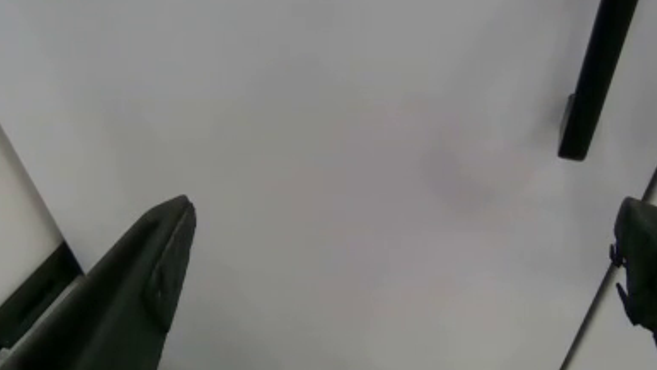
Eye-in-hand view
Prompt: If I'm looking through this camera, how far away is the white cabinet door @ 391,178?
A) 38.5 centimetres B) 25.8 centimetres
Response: B) 25.8 centimetres

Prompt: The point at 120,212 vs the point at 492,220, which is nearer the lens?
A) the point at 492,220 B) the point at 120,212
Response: A) the point at 492,220

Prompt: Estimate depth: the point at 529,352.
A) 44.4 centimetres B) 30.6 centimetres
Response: B) 30.6 centimetres

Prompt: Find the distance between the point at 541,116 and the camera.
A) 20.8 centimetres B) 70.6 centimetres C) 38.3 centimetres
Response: A) 20.8 centimetres

